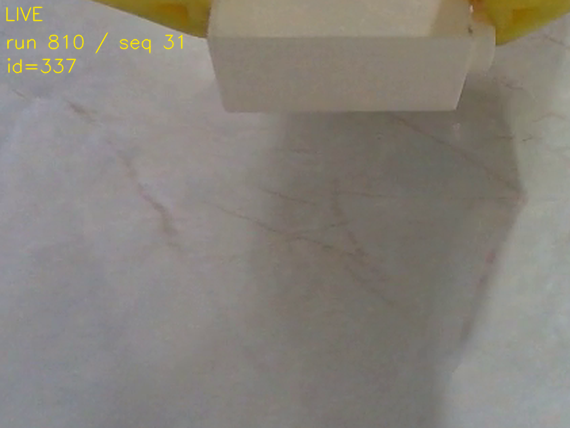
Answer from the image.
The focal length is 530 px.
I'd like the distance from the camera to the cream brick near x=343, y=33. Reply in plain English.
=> Around 77 millimetres.
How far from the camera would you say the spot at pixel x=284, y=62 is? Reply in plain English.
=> Approximately 81 millimetres.
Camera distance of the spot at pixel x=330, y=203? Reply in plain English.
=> It's about 96 millimetres away.
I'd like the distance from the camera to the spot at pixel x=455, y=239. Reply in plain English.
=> Close to 86 millimetres.
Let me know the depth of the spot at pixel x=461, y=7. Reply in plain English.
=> Approximately 77 millimetres.
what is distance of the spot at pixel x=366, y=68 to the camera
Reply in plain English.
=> About 81 millimetres.
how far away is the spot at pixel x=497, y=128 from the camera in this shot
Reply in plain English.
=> 94 millimetres or so.
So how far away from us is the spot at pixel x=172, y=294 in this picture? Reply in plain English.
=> Close to 96 millimetres.
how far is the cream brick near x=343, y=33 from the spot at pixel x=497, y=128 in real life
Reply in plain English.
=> It's about 37 millimetres.
